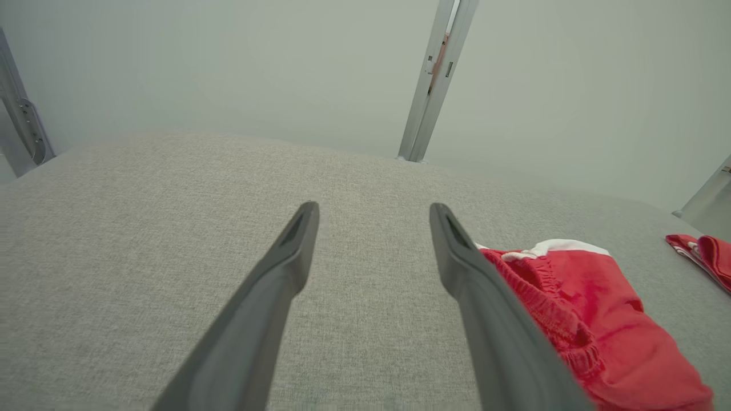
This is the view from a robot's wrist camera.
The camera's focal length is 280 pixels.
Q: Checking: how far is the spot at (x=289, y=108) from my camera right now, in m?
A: Roughly 0.704 meters from the viewpoint.
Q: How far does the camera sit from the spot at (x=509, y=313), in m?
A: The camera is 0.064 meters from the spot at (x=509, y=313).
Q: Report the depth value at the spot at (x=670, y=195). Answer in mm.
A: I'd estimate 884 millimeters.
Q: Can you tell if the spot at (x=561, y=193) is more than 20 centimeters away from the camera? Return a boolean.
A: true
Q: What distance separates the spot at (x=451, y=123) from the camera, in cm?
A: About 73.5 centimeters from the camera.
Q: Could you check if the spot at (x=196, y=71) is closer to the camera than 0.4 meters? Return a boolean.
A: false
